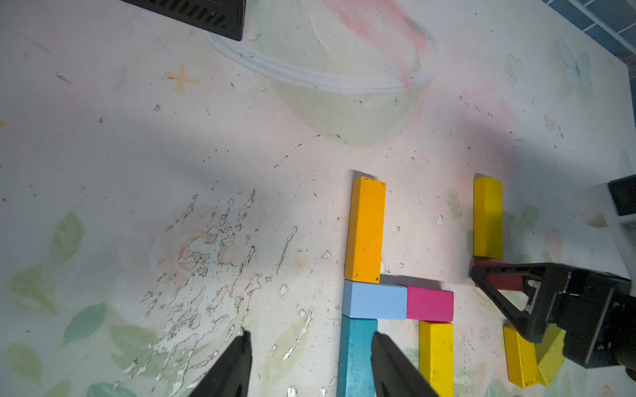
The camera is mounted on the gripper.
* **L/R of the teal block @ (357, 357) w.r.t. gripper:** Right.
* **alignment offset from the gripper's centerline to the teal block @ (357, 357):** Right 3.8cm, down 10.4cm.
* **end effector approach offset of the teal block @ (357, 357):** 5.2cm.
